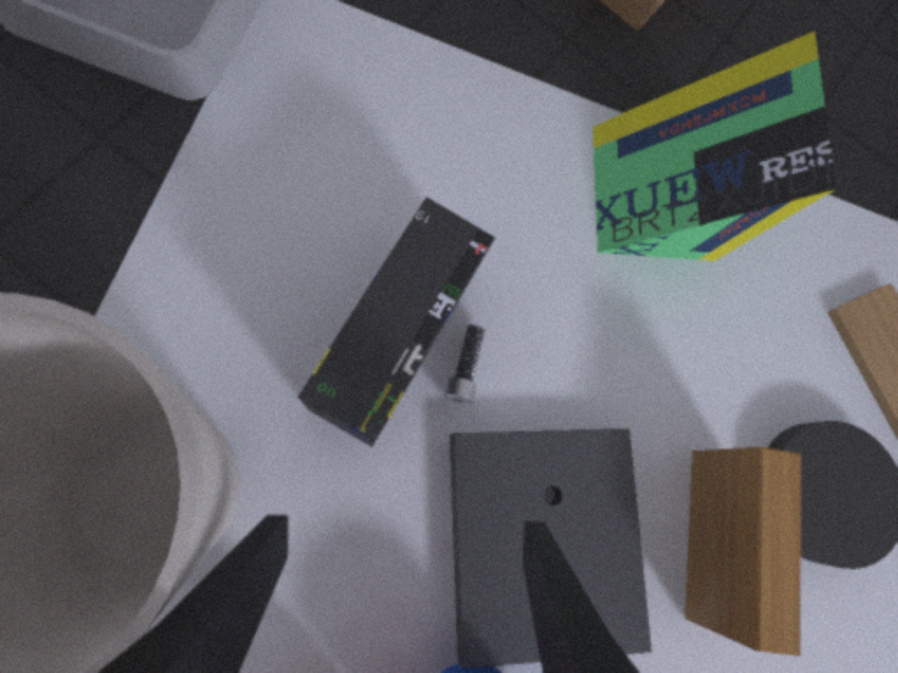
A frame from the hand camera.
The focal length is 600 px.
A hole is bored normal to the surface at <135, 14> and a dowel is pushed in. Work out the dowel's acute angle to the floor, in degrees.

90 deg

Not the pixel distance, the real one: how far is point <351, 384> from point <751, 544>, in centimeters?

14 cm

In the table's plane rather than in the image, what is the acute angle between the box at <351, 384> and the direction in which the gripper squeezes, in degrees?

62 deg

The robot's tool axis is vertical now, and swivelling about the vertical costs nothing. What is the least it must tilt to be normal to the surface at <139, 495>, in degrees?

0 deg

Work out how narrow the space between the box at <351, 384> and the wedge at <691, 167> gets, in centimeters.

6 cm

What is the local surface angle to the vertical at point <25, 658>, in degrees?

6 deg

